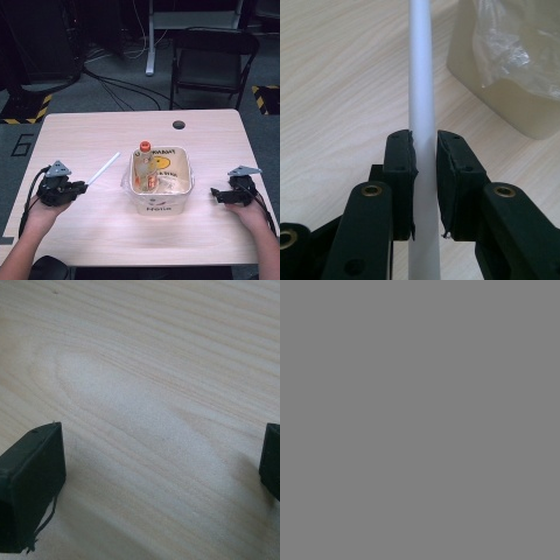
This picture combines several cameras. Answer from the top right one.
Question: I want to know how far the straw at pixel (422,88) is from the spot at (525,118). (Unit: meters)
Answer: 0.147 m.

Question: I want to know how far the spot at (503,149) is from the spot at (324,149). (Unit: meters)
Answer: 0.168 m.

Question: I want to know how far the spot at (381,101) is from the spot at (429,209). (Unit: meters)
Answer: 0.178 m.

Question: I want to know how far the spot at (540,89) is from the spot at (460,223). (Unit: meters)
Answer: 0.140 m.

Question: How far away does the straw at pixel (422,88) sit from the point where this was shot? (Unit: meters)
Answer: 0.125 m.

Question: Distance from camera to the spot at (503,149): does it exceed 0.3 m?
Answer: No.

